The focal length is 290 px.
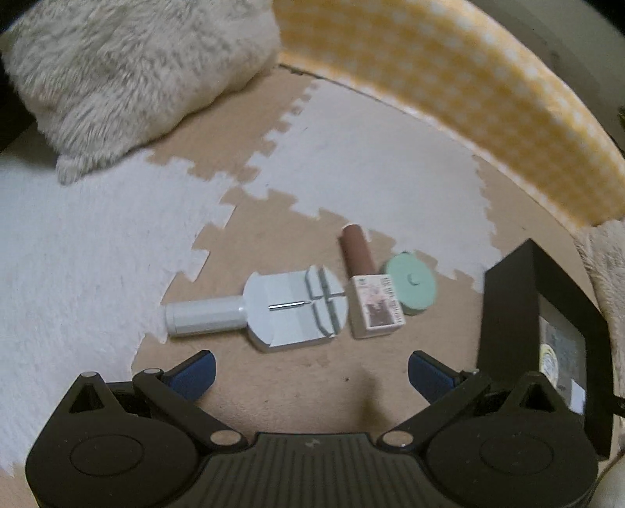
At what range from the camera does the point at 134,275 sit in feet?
0.564

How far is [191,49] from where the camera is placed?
180 millimetres

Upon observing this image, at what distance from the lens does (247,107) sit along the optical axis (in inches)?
11.42

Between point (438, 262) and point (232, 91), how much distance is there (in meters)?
0.312

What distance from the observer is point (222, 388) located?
0.159 metres

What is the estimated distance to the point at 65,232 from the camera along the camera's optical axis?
0.542 feet

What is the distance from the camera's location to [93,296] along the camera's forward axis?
156 millimetres

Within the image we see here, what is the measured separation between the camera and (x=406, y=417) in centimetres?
18.0

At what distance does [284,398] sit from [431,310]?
0.458 ft

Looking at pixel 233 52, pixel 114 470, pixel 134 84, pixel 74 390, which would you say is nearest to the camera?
pixel 114 470

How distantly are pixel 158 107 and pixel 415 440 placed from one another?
0.918ft

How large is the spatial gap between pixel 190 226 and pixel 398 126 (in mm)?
327

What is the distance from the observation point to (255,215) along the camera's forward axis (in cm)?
22.2

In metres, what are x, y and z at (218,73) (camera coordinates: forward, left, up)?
(0.226, 0.093, 0.212)

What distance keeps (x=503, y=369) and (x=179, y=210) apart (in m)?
0.276

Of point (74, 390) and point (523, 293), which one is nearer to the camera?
point (74, 390)

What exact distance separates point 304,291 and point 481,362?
0.532 ft

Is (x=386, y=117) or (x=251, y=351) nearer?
(x=251, y=351)

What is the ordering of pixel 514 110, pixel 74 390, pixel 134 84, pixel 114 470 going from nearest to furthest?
pixel 114 470 < pixel 74 390 < pixel 134 84 < pixel 514 110

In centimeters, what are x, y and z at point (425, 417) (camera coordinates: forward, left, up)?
(6.8, -3.0, -3.6)

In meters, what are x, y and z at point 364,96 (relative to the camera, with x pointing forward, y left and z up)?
(0.385, -0.083, 0.294)

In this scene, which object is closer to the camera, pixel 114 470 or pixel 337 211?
pixel 114 470

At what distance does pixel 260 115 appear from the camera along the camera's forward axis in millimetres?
287
